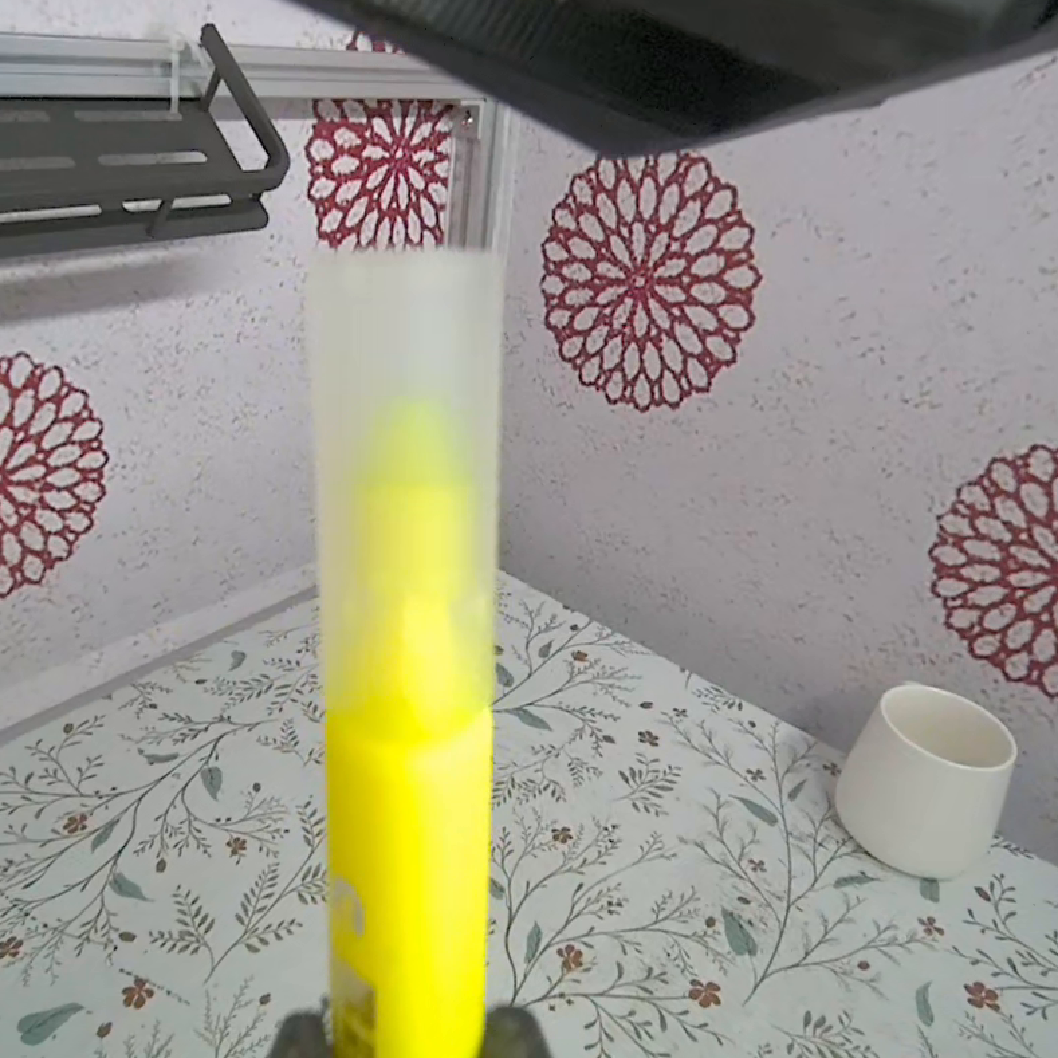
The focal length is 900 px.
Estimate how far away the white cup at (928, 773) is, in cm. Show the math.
Real size ≈ 11.5 cm
Edge pixels: (893, 866), (958, 696)
Apparent size = √((958 − 893)² + (866 − 696)²) = 182 px
Depth = focal length × real size / apparent size = 900 × 11.5 / 182 = 56.9 cm
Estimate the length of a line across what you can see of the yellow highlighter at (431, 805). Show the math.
Real size ≈ 1.4 cm
Edge pixels: (329, 805), (490, 805)
Apparent size = 490 − 329 = 161 px
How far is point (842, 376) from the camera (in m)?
0.675
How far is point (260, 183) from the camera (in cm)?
55.3
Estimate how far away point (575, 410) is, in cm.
85.8
